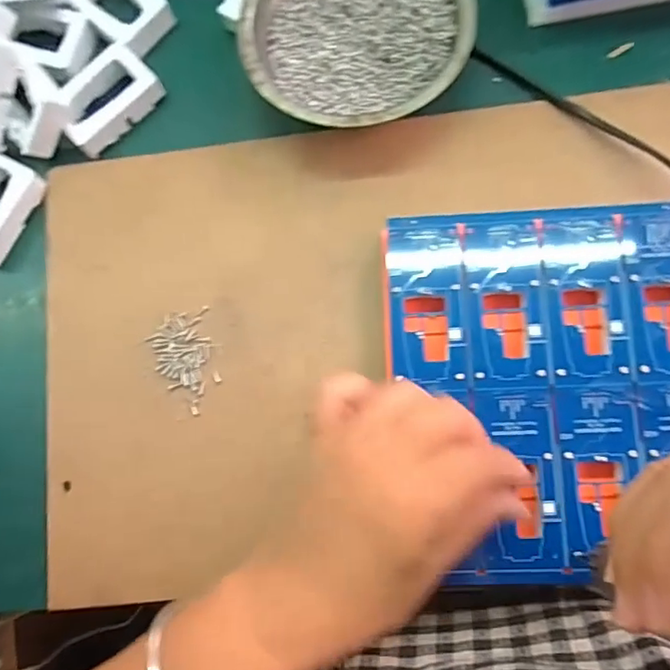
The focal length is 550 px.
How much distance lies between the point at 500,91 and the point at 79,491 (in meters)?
0.339

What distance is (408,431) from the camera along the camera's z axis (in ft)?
0.706

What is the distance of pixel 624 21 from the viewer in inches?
13.74

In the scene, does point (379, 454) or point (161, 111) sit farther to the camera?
point (161, 111)

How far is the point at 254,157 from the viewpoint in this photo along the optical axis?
13.51 inches

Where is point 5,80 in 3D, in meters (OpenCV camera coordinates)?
(-0.189, -0.145, 0.341)

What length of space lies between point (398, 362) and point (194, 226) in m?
0.149

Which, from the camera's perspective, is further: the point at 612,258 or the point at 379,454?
the point at 612,258

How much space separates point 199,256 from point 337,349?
0.327ft

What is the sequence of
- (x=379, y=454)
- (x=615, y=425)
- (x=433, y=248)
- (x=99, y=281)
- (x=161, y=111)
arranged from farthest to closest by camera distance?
1. (x=161, y=111)
2. (x=99, y=281)
3. (x=433, y=248)
4. (x=615, y=425)
5. (x=379, y=454)

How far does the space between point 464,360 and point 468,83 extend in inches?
6.96

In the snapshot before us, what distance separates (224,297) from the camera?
32.5 cm

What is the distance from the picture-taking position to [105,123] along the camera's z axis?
1.158 feet

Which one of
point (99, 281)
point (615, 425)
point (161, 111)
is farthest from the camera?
point (161, 111)

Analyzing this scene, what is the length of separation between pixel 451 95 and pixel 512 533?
25.8 cm

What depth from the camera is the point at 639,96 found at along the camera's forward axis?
0.331 metres

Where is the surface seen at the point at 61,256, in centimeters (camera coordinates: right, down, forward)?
(-16.1, -4.5, 33.7)

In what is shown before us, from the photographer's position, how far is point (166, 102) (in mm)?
370

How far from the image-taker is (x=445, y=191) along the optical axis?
1.080ft

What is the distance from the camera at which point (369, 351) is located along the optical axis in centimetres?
30.8

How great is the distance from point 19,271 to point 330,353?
203mm

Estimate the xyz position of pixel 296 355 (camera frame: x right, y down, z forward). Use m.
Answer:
(-0.021, 0.013, 0.311)

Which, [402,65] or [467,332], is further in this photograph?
[402,65]
